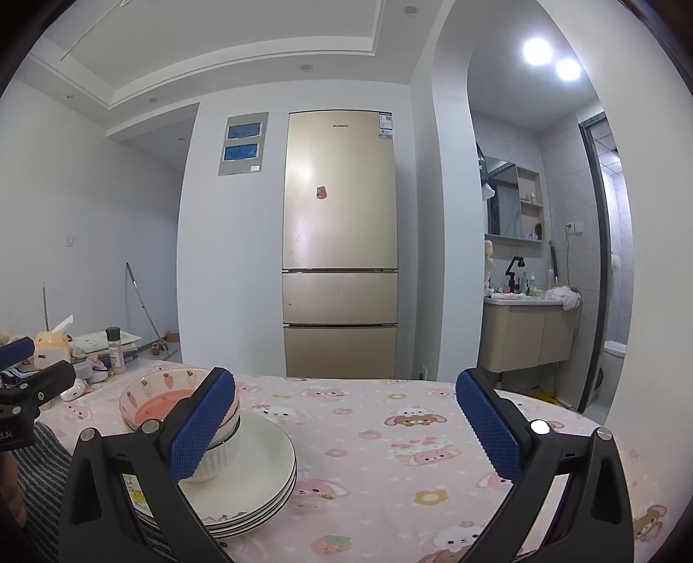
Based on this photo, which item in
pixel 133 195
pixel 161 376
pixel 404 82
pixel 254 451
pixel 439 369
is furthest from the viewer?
pixel 133 195

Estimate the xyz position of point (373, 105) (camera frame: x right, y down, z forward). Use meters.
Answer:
(0.196, -1.348, 1.577)

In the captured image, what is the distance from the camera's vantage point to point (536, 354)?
1.288 metres

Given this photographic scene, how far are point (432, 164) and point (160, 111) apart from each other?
231.0 cm

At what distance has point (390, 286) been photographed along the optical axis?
3.808ft

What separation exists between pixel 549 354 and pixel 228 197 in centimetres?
235.1

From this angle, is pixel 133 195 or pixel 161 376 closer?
pixel 161 376

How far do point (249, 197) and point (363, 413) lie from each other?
160.2 centimetres

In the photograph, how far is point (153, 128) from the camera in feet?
5.566

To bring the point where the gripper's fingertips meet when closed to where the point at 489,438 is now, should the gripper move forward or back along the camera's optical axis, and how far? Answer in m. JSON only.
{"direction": "back", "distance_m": 0.056}

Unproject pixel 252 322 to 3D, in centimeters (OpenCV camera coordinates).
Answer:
(-61.6, 20.2, 167.1)

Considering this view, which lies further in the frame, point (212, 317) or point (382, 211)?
point (212, 317)

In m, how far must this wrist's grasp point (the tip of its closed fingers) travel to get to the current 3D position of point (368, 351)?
1.078

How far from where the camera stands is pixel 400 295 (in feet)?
5.528

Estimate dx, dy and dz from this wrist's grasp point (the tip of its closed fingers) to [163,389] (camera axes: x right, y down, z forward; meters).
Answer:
(-0.199, 0.069, 0.094)

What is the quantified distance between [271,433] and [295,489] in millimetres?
73

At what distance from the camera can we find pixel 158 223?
2685 millimetres

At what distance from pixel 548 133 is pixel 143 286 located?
4444mm

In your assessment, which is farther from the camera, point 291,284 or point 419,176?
point 419,176

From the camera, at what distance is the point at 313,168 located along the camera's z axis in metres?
1.115

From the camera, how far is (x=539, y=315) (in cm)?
125.6

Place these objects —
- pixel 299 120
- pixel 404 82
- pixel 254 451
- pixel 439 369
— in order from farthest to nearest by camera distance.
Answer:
pixel 404 82, pixel 439 369, pixel 299 120, pixel 254 451

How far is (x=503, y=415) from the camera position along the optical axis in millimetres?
70

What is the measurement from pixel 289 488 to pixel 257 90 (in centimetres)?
228.0

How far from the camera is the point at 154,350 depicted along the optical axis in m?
2.483

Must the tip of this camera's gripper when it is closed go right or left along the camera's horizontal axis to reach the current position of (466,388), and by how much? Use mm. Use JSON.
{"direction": "right", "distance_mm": 48}

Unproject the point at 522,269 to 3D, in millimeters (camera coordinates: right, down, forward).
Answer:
(1228, -160, 1554)
